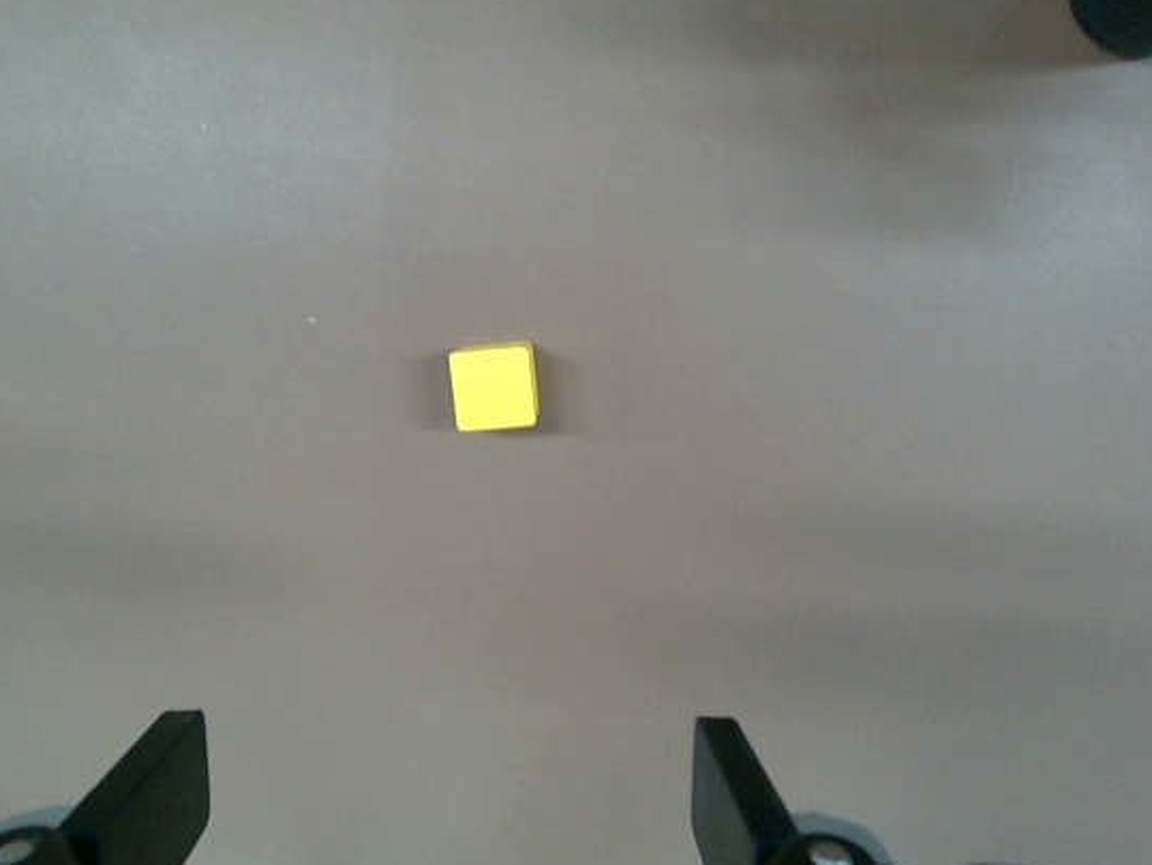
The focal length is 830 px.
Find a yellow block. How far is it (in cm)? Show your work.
Pixel: (495, 373)
Edge pixels: (452, 391), (537, 383)
Apparent size = √((537 − 452)² + (391 − 383)²) = 85 px
Actual size ≈ 5.3 cm
Distance from the camera = focal length × actual size / apparent size = 830 × 5.3 / 85 = 51.8 cm
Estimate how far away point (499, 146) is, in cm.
53.5
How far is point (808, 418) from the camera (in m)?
0.55
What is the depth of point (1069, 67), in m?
0.50
